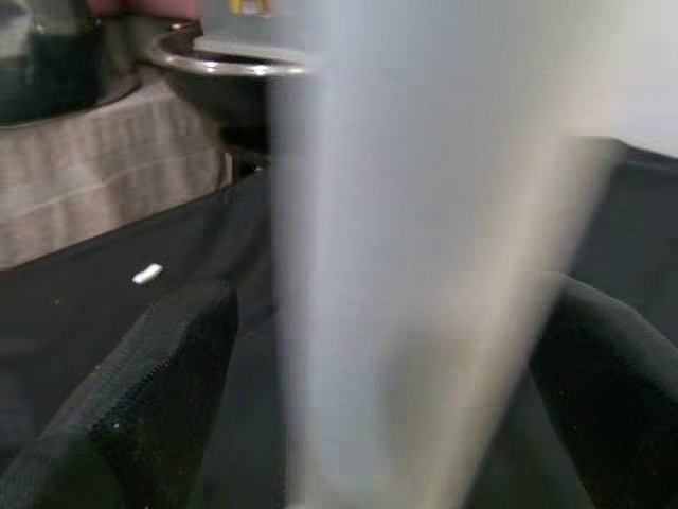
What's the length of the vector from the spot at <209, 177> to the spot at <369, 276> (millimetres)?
Roughly 869 mm.
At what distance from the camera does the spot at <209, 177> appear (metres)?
The camera is 0.881 m from the spot at <209, 177>.
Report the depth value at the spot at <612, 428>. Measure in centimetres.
Maybe 6.7 cm.
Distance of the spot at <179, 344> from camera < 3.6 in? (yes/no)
Yes.
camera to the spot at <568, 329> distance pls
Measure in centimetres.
Depth: 7.7 cm.
